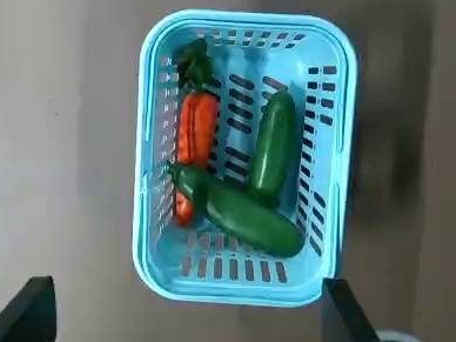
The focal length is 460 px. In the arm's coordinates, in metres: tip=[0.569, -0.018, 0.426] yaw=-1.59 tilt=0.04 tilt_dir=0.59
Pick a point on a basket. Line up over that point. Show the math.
Basket: at (263, 53)
Going straight down, the gripper lands at: (219, 139)
Gap right in the picture ≈ 0.055 m
Gap up in the picture ≈ 0.108 m
Picture right, in the arm's axes = (cos(yaw), sin(yaw)) = (cos(-1.59), sin(-1.59)) = (-0.019, -1.000)
Picture up, in the arm's axes = (-sin(yaw), cos(yaw)) = (1.000, -0.019)
Move = gap right * picture right + gap up * picture up = 0.055 * (-0.019, -1.000) + 0.108 * (1.000, -0.019) = (0.107, -0.057) m
Target = tip + move = (0.569, -0.018) + (0.107, -0.057) = (0.676, -0.075) m
Distance to move = sqrt(0.107^2 + (-0.057)^2) = 0.121 m
Lined up to begin with (within 0.02 m)? 0.121 >= 0.02, so no
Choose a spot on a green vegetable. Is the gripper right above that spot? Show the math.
Green vegetable: at (257, 226)
Going straight down, the gripper lands at: (219, 139)
Gap right in the picture ≈ 0.044 m
Gap up in the picture ≈ -0.088 m
Picture right, in the arm's axes = (cos(yaw), sin(yaw)) = (cos(-1.59), sin(-1.59)) = (-0.019, -1.000)
Picture up, in the arm's axes = (-sin(yaw), cos(yaw)) = (1.000, -0.019)
Move = gap right * picture right + gap up * picture up = 0.044 * (-0.019, -1.000) + (-0.088) * (1.000, -0.019) = (-0.089, -0.042) m
Target = tip + move = (0.569, -0.018) + (-0.089, -0.042) = (0.480, -0.060) m
Distance to move = sqrt((-0.089)^2 + (-0.042)^2) = 0.098 m
Lined up (within 0.02 m)? 0.098 >= 0.02, so no
